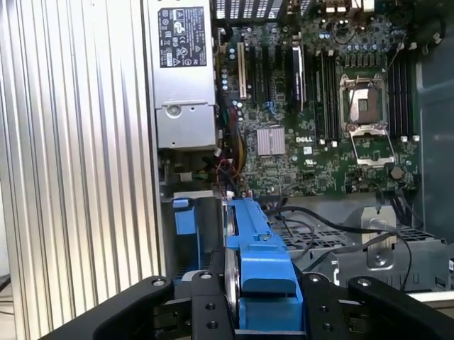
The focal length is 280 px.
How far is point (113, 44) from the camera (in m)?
0.47
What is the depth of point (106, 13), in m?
0.46
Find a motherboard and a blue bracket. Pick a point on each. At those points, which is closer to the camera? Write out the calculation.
Motherboard: at (320, 92), depth ≈ 45.6 cm
Blue bracket: at (270, 297), depth ≈ 9.4 cm
Depths: 9.4 < 45.6
Answer: blue bracket
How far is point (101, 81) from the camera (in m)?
0.47
